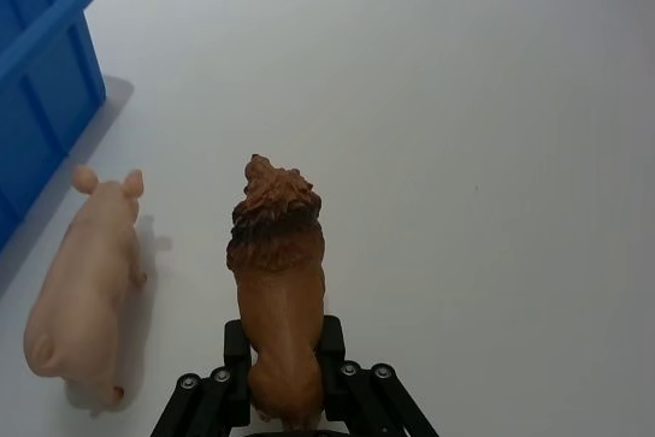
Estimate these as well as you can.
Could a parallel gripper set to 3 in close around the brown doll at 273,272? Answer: Yes.
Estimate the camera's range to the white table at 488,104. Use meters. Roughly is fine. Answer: Roughly 0.30 m.
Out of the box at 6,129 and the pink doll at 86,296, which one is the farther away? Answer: The box.
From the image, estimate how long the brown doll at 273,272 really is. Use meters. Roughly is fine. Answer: Roughly 0.08 m.
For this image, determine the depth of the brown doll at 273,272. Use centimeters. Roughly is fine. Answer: Roughly 15 cm.
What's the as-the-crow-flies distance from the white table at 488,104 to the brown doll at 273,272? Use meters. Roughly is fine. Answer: Roughly 0.22 m.
